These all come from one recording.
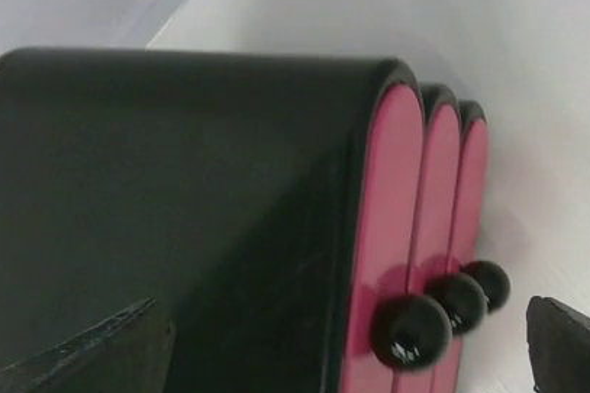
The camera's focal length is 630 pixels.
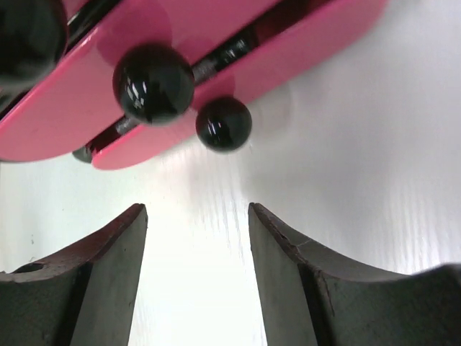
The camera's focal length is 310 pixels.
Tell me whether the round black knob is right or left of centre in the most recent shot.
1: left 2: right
1
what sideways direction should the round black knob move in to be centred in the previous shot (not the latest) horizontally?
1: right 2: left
2
